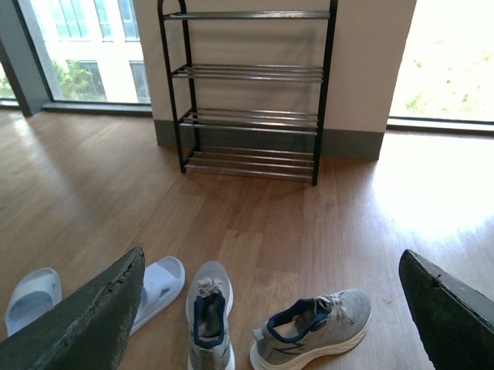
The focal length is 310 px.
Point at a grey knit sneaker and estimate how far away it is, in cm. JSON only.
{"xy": [323, 325], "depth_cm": 55.7}
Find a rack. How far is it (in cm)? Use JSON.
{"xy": [280, 163], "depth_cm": 125.5}
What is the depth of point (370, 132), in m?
1.223
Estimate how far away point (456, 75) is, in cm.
146.3
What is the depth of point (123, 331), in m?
0.085
